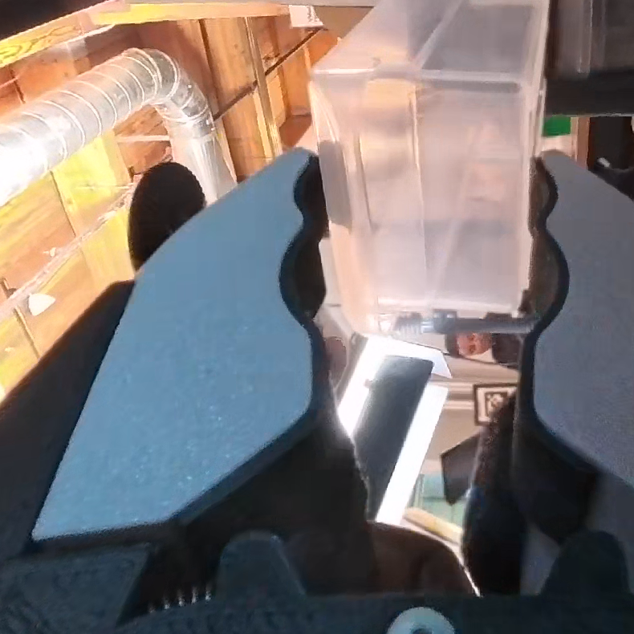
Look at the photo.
Operator: Please report the distance between the lens and the spot at (472, 466). Use m. Reply in plain English.
Robot: The range from the camera to the spot at (472, 466) is 2.92 m.
Operator: Check: the spot at (573, 101) nearer than 0.4 m to camera? Return a boolean.
Robot: True
Operator: Can you tell me which is farther away, the spot at (71, 396) or the spot at (151, 51)? Reply in plain English.
Robot: When the spot at (71, 396) and the spot at (151, 51) are compared by camera distance, the farther is the spot at (151, 51).
Operator: How far off is the spot at (151, 51) from the spot at (71, 396)? Use m. Reply in plain English.
Robot: The estimated distance from the spot at (151, 51) to the spot at (71, 396) is 3.50 m.
